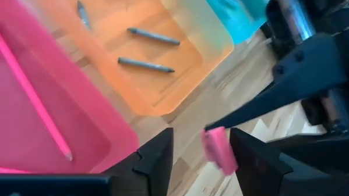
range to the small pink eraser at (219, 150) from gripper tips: 1.4 cm
